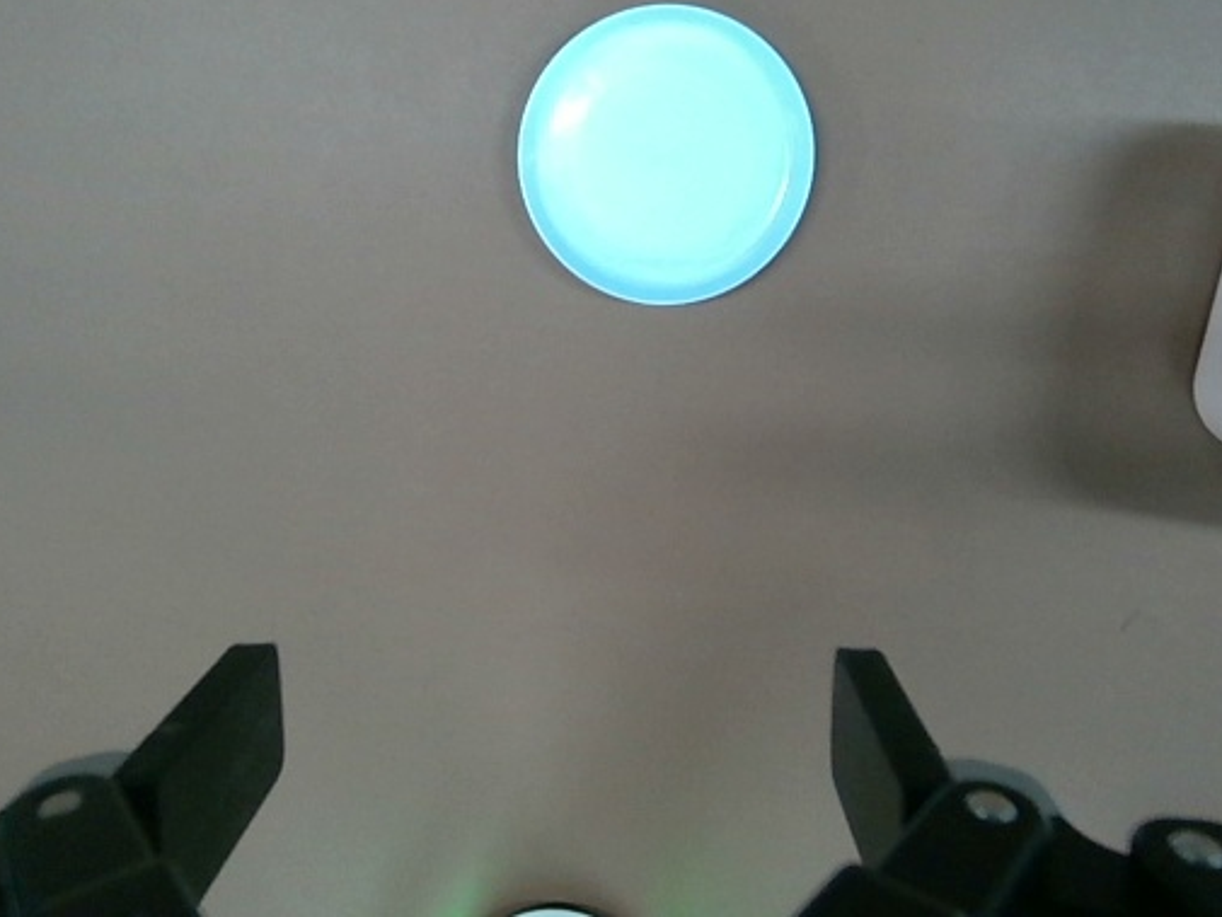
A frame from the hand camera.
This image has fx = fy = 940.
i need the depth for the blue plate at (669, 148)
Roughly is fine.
Approximately 60 cm.
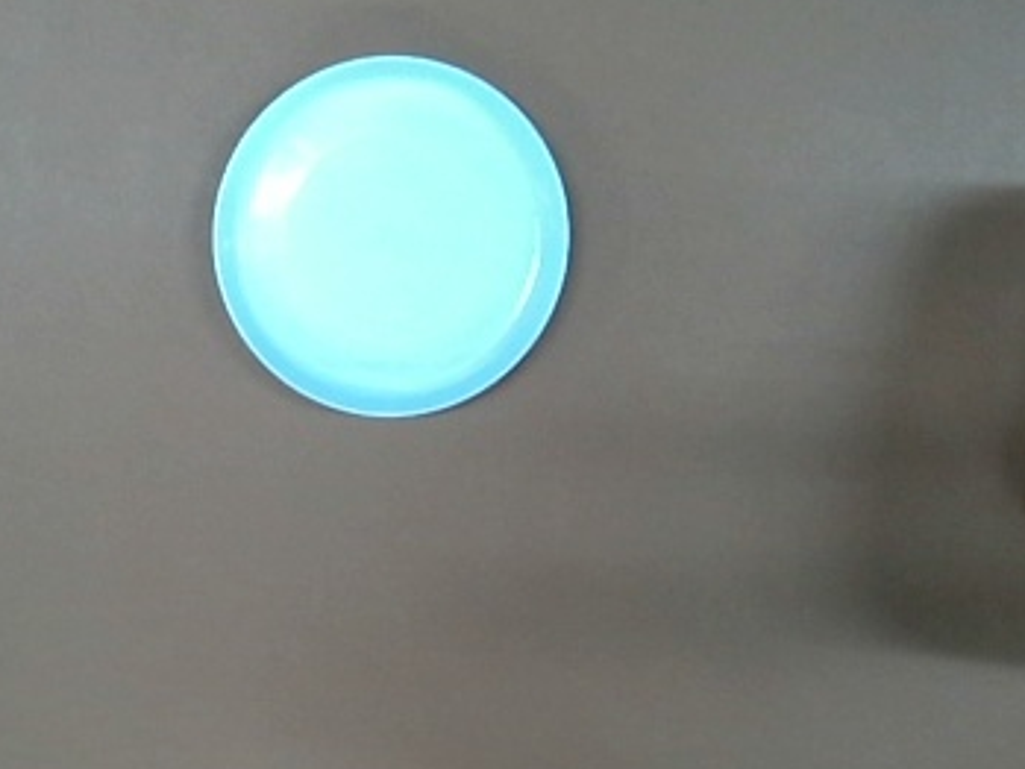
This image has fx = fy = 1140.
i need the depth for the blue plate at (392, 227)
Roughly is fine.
Approximately 60 cm.
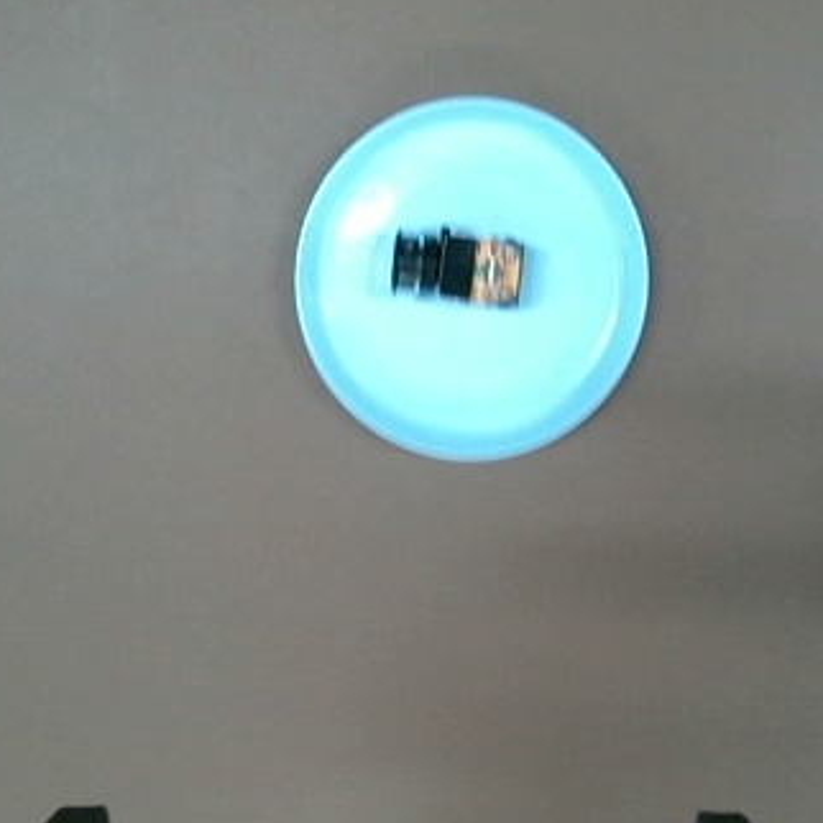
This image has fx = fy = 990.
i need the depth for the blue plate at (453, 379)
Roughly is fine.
Approximately 55 cm.
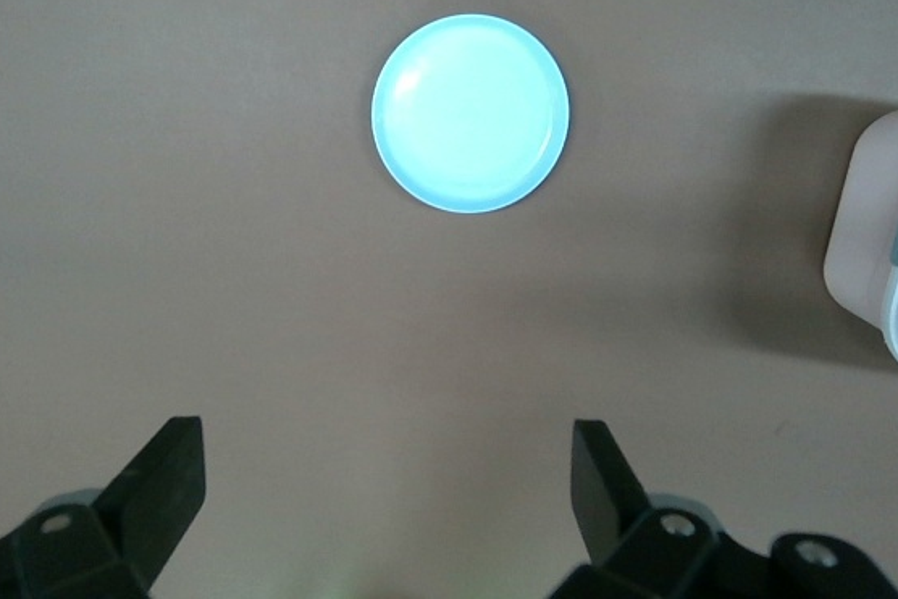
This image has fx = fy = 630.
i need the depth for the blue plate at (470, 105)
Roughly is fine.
Approximately 60 cm.
